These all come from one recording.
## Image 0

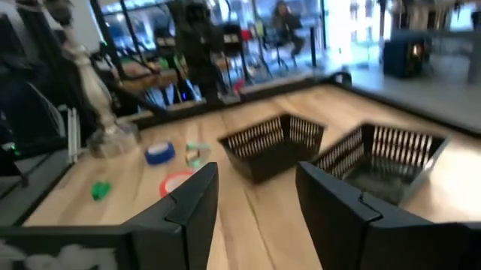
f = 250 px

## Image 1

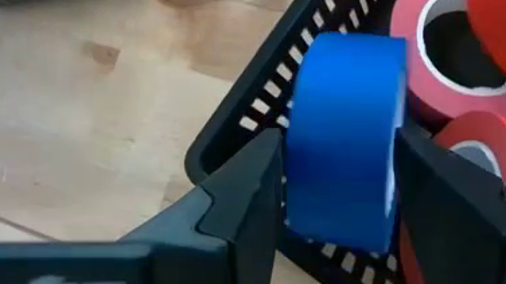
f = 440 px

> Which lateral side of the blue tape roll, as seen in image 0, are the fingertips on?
right
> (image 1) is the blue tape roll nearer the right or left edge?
right
